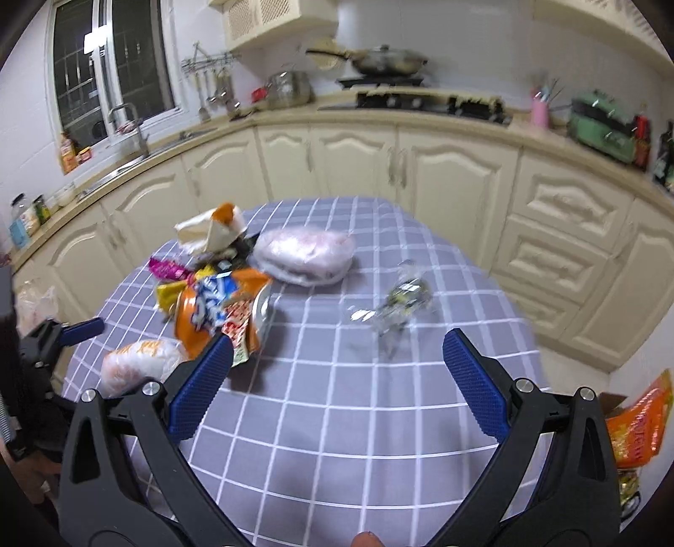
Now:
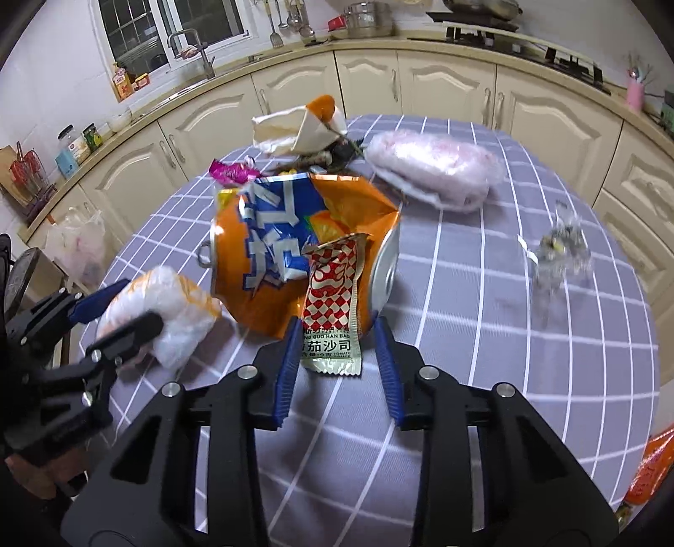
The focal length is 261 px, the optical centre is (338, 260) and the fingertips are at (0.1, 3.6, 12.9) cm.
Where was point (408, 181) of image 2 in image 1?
[285, 269]
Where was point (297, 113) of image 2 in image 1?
[205, 221]
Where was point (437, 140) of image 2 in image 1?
[303, 232]
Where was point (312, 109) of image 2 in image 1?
[216, 216]
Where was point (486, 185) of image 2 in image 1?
[343, 261]
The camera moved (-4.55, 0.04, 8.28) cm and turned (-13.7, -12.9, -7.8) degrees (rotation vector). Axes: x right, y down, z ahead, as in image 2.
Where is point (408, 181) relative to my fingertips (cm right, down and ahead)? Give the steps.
In image 1: (285, 269)
Lens distortion: too large to triangulate
Estimated depth ≈ 18.4 cm
Right of the camera ≈ 5.2 cm
Down from the camera ≈ -5.9 cm
From the fingertips = (right, down, depth) − fingertips = (5.2, -5.9, 18.4) − (0.1, 3.6, 12.9) = (5.1, -9.5, 5.5) cm
Would closing now pinch that exact spot? no
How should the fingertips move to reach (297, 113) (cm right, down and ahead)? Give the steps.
In image 1: (205, 221)
Lens distortion: too large to triangulate
Estimated depth ≈ 20.9 cm
Right of the camera ≈ -3.8 cm
Down from the camera ≈ -13.4 cm
From the fingertips = (right, down, depth) − fingertips = (-3.8, -13.4, 20.9) − (0.1, 3.6, 12.9) = (-3.9, -17.0, 8.0) cm
Would closing now pinch that exact spot? no
